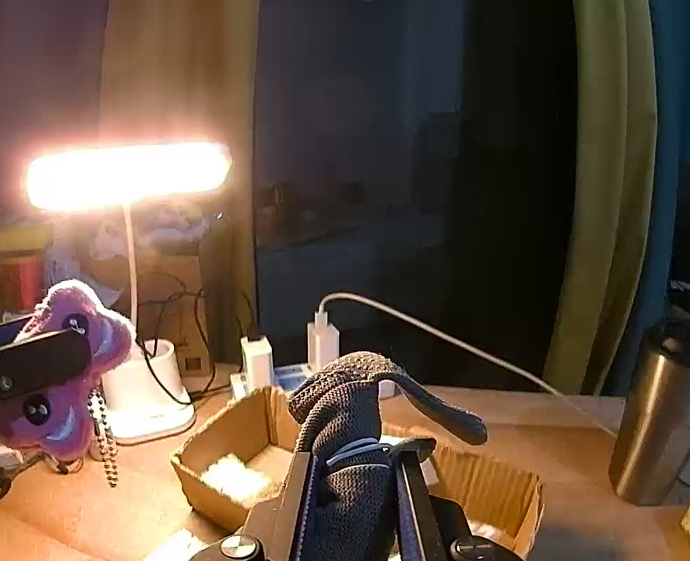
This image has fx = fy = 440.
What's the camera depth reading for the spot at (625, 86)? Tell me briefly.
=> Looks like 0.699 meters.
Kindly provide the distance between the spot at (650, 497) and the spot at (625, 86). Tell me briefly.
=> approx 0.788 meters
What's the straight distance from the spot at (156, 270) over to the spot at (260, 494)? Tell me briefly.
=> 0.290 meters or so.
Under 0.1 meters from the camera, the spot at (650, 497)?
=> Nope.
